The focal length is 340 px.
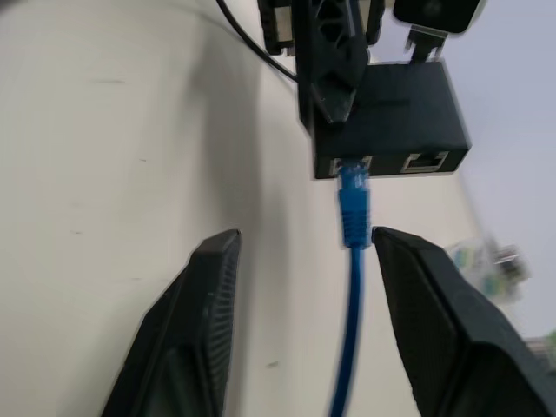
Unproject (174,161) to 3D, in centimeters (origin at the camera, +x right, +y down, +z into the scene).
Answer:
(-4.9, -2.3, 16.8)

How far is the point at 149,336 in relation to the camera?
64 millimetres

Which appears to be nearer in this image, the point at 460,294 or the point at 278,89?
the point at 460,294

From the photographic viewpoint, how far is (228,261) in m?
0.081

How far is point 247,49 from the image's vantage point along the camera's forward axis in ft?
0.896

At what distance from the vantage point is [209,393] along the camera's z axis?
0.217ft

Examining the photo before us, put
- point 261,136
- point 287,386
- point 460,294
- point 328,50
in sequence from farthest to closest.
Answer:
point 261,136, point 287,386, point 328,50, point 460,294

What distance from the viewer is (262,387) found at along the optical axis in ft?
0.490

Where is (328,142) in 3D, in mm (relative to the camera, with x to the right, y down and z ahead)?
(20, -23, 121)

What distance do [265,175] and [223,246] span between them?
0.455 feet

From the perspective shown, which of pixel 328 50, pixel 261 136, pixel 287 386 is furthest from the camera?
pixel 261 136

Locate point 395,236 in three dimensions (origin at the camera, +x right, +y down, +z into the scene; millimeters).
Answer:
(33, 8, 92)

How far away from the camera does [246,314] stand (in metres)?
0.161

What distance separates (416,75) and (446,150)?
32mm

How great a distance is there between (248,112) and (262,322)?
14.1 cm

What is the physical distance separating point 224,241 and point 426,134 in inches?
3.20

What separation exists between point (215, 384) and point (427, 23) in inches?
6.50

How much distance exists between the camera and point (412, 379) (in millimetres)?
75

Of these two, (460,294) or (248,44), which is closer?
(460,294)

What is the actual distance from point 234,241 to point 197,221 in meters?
0.072

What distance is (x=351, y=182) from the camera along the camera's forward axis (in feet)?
0.377

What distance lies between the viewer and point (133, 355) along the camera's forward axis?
6.2 cm

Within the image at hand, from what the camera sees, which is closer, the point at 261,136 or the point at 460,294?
the point at 460,294
